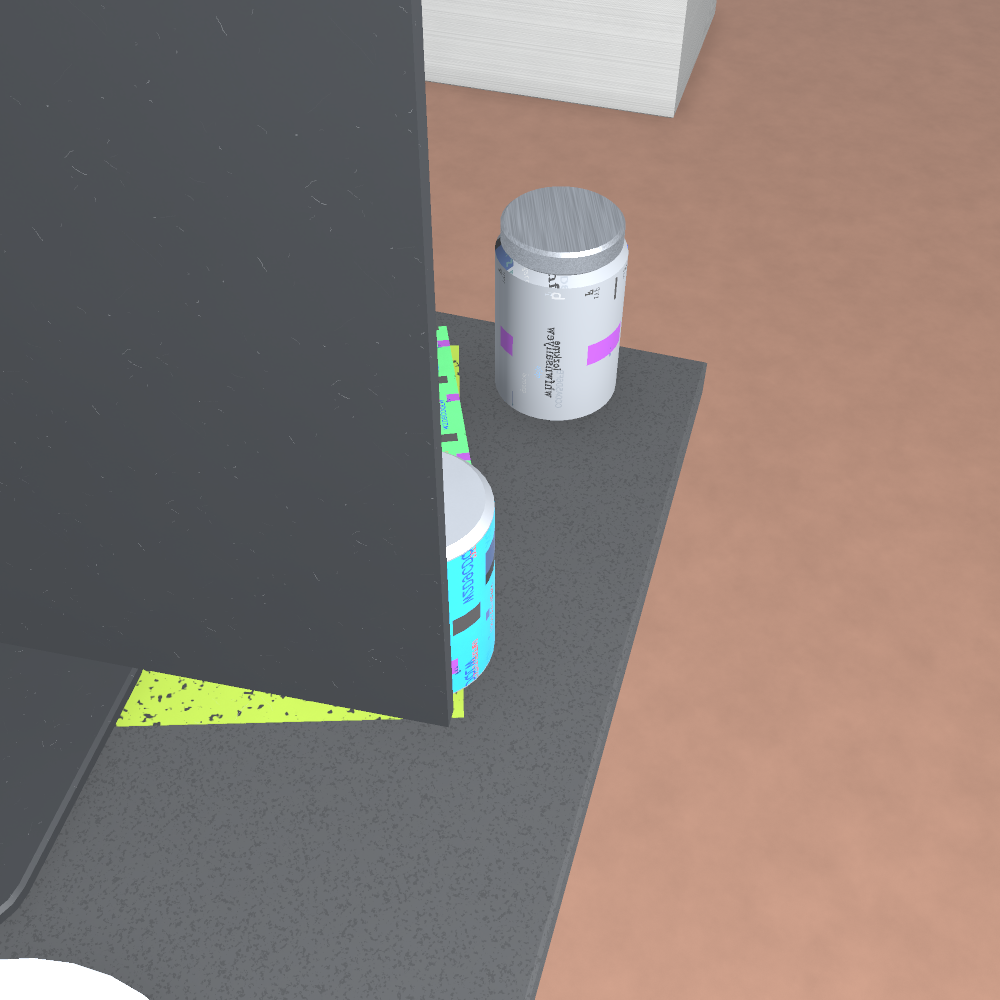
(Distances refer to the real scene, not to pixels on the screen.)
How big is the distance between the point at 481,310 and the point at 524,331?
48.69 inches

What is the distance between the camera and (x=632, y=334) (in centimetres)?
186.0

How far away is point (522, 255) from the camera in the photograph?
65.1 cm

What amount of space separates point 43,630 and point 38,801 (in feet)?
0.392

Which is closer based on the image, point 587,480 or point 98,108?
point 98,108

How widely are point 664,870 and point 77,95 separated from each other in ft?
3.643

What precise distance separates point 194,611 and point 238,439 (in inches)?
3.89

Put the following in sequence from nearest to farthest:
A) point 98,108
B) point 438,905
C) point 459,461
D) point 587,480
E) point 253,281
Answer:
point 98,108, point 253,281, point 438,905, point 459,461, point 587,480

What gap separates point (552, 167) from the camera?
7.214 ft

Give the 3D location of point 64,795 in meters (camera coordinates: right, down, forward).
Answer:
(-0.200, 0.136, 0.542)

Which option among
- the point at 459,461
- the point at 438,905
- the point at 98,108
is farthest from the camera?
the point at 459,461

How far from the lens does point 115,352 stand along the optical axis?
344 millimetres

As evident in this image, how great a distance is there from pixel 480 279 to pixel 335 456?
1641mm

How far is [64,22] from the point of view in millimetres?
270

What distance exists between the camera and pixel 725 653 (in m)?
1.436

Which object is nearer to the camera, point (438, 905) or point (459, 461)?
point (438, 905)

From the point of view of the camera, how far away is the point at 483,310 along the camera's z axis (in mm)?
1901

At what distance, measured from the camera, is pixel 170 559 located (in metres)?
0.412

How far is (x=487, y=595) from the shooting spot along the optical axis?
0.560m

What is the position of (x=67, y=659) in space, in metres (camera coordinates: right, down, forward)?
(-0.218, 0.080, 0.595)

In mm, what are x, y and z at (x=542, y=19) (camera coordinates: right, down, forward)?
(81, -919, 2257)

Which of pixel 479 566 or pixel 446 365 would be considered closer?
pixel 479 566
